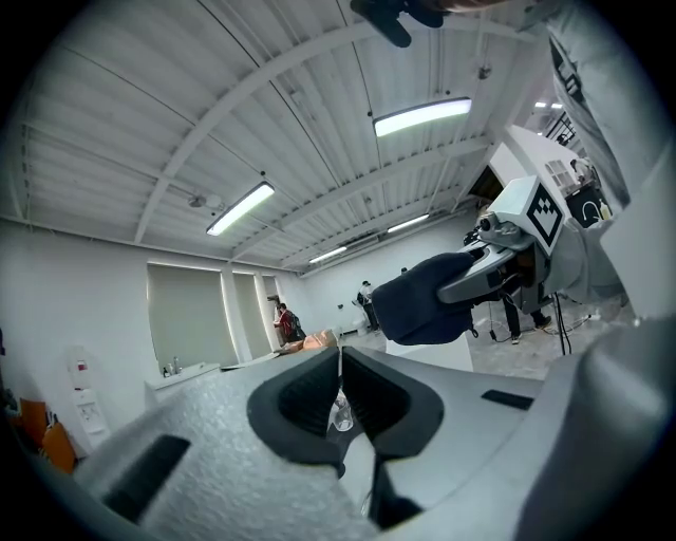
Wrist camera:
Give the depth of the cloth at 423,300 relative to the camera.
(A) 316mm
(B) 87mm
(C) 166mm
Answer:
(C) 166mm
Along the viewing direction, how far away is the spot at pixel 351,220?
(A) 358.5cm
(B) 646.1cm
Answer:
(A) 358.5cm
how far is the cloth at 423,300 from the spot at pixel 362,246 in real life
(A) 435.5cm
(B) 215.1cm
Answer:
(A) 435.5cm
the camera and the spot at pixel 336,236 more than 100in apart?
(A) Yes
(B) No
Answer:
(A) Yes
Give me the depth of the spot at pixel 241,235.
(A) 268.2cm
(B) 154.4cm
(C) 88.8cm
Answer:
(A) 268.2cm
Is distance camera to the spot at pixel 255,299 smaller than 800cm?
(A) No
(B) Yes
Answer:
(B) Yes
